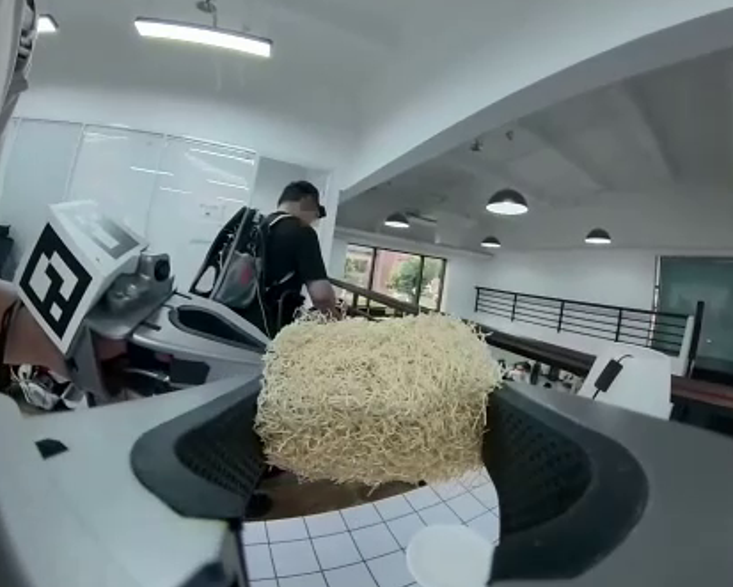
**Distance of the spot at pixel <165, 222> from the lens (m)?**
2.550

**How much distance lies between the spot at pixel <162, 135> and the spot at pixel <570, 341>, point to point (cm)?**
849.2

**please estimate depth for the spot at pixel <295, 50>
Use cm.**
225.4

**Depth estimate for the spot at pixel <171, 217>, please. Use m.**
2.564

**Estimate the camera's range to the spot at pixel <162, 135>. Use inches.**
92.2

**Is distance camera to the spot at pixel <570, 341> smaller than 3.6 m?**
No.

